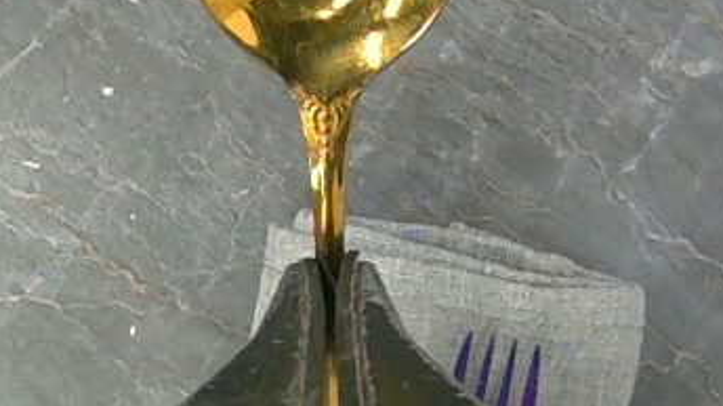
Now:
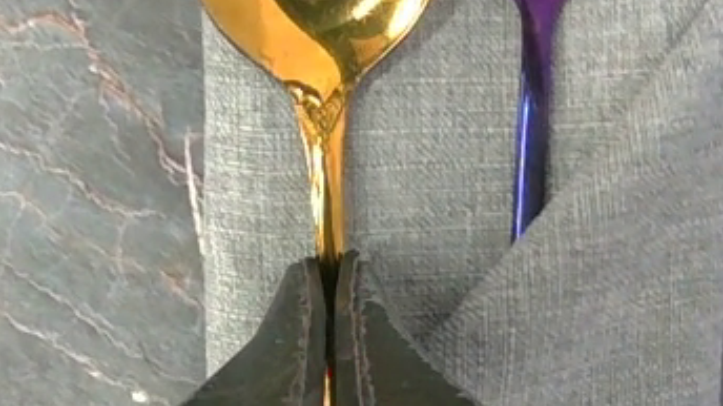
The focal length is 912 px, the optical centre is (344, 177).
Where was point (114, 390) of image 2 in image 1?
out of view
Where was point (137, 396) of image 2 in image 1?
out of view
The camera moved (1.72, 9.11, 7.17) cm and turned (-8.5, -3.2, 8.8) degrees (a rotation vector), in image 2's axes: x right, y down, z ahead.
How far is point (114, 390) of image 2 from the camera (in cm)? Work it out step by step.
Same point in image 1: out of view, so can't triangulate
Depth by eye ≈ 17.0 cm
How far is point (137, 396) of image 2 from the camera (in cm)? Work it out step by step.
Same point in image 1: out of view, so can't triangulate
Depth by eye ≈ 17.0 cm
